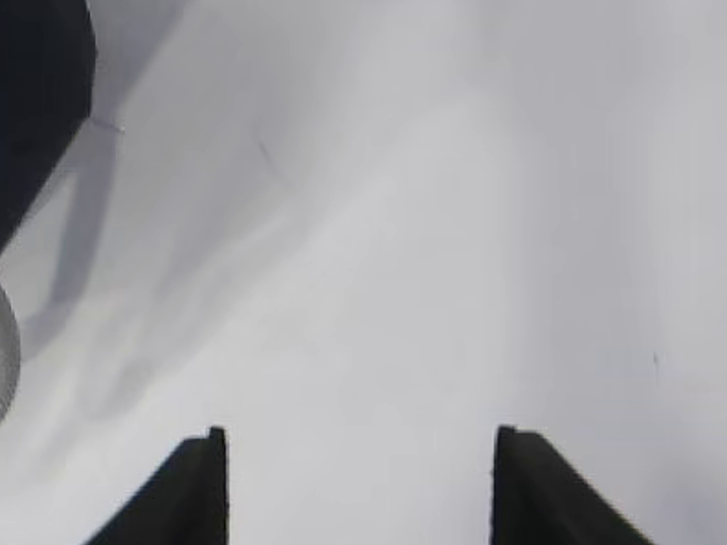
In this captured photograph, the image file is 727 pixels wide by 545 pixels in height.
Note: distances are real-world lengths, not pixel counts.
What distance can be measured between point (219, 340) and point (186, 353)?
0.016 meters

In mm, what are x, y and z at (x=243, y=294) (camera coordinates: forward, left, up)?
(409, 55, -10)

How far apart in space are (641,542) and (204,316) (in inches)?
13.10

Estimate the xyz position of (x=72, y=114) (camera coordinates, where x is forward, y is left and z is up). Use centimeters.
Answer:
(30.7, 9.8, 5.3)

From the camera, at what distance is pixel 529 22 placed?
431 millimetres

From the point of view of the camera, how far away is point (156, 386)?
1.318 feet

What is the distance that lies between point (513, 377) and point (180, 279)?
15.7 cm

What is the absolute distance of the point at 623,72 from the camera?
1.402 feet

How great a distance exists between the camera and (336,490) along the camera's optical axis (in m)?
0.394

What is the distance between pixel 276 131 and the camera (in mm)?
422

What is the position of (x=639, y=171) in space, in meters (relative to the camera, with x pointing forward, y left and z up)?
(0.420, -0.128, 0.047)

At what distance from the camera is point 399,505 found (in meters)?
0.393

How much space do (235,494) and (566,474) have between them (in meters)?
0.312

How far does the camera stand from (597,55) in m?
0.429

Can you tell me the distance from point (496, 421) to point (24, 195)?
218 mm

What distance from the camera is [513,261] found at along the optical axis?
41.2 centimetres

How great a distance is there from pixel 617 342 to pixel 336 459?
0.449 ft

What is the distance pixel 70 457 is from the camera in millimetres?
396
